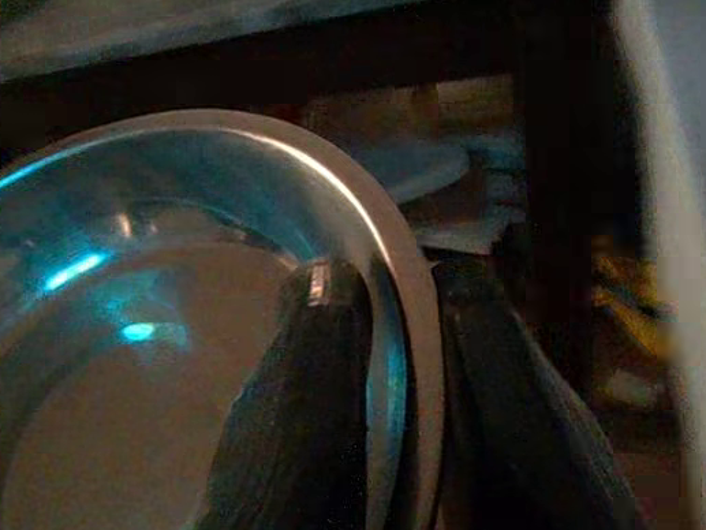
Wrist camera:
> From pixel (x=667, y=34), how far is pixel (x=41, y=462) (cm)? Just the number.
25.5
> Which has the larger depth value, pixel (x=45, y=358) or pixel (x=212, y=123)?
pixel (x=45, y=358)
> Is pixel (x=67, y=275) out past 30 centimetres from the camera?
No
> is pixel (x=667, y=34) nearer to camera compared to pixel (x=503, y=406)
No
> Estimate how far from the lens pixel (x=41, y=462) is. (Unit: cm) Just the number.
14.0
> Tell me how far into the scene pixel (x=694, y=48) sits, measured from the camera. (Unit: cm) Just the number.
19.8
> Tell me the distance between pixel (x=212, y=123) and pixel (x=67, y=275). (Unit: cm) Just the number.
7.2
